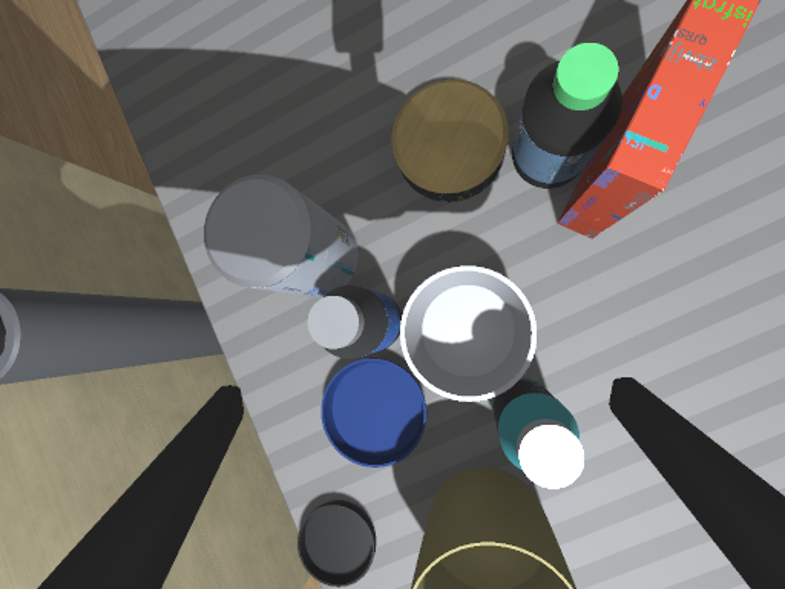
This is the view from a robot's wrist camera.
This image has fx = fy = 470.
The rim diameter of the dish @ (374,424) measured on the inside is 7.7 centimeters.
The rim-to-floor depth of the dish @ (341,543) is 1.0 centimeters.
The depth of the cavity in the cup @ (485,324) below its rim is 6.9 centimeters.
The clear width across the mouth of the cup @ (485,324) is 7.8 centimeters.
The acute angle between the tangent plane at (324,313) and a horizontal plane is 0 deg.
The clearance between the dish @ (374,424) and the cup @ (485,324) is 1.4 centimeters.
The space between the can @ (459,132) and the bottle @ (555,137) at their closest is 0.5 centimeters.
